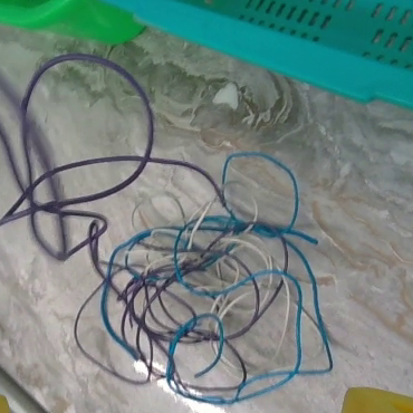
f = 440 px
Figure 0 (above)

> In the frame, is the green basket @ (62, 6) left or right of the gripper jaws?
Left
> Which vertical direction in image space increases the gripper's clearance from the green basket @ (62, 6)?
Down
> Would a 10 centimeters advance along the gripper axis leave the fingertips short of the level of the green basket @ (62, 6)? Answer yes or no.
Yes
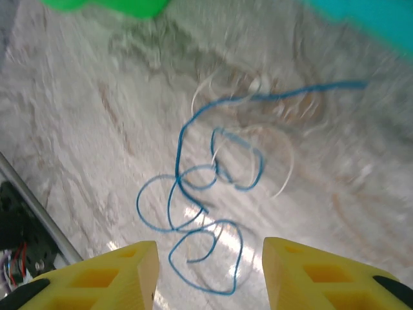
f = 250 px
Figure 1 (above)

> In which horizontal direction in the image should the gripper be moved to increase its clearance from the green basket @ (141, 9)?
Right
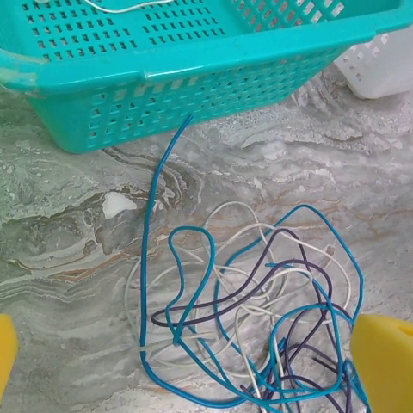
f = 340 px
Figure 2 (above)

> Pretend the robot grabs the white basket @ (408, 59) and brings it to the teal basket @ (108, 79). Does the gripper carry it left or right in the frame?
Left
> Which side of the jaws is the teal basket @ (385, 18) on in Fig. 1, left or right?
Right
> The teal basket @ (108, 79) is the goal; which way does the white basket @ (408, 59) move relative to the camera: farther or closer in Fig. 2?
Closer
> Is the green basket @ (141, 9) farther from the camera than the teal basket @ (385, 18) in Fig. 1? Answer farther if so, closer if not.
Farther
